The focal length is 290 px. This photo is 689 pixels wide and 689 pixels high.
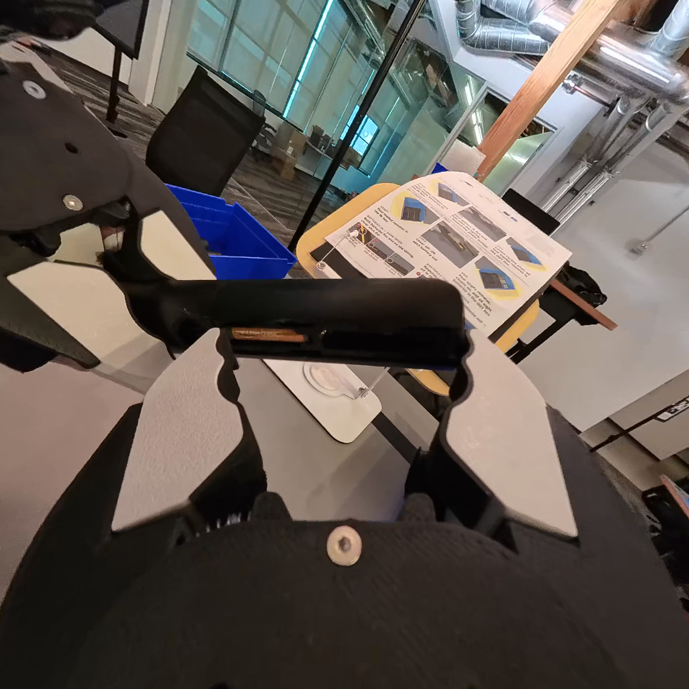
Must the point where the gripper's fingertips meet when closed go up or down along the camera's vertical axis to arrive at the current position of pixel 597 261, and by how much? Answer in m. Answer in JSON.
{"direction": "up", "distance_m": 1.006}

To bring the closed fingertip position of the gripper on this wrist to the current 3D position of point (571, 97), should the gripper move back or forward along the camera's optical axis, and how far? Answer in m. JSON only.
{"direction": "forward", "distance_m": 2.784}

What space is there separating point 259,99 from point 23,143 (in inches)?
252.08

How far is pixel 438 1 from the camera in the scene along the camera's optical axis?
260.3cm

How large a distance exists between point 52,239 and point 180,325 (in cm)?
5.3

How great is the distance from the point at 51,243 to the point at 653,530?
349.6 centimetres

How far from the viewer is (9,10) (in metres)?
0.066

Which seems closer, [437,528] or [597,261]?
[437,528]

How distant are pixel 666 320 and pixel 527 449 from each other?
4.966 meters

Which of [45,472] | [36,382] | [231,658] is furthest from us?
[36,382]

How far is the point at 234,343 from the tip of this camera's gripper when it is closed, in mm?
53

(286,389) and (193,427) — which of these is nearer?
(193,427)

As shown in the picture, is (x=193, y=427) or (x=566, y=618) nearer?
(x=566, y=618)

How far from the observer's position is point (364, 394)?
0.518 metres

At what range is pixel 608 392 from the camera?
3.763 metres

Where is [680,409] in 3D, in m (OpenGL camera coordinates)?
(2.618, -0.507, -2.252)

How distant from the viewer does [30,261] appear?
0.346 feet

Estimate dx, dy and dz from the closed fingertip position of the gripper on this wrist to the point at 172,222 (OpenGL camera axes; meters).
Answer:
(-0.089, 0.055, -0.006)

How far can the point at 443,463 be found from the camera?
2.75 inches

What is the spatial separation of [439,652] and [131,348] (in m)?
0.144

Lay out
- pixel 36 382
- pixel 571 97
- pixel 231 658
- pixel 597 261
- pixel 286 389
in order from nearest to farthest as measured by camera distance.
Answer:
pixel 231 658 < pixel 36 382 < pixel 286 389 < pixel 571 97 < pixel 597 261

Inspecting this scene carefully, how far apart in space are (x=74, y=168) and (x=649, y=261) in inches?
193.92

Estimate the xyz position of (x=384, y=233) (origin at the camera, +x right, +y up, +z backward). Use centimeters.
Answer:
(6.4, 17.9, -46.5)

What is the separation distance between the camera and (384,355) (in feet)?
0.387

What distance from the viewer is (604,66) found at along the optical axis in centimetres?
205.7

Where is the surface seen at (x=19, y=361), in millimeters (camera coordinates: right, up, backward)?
(-136, -7, -121)

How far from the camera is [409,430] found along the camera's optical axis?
0.566 m
